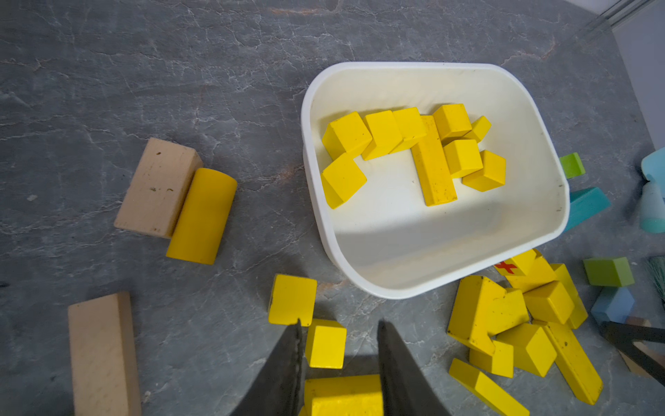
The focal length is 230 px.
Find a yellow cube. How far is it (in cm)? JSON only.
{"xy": [294, 291], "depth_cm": 16.3}
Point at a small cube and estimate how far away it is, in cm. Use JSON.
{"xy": [486, 179], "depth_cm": 24.6}
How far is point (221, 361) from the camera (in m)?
0.17
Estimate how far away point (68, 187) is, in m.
0.16
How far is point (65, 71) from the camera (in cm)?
17.7
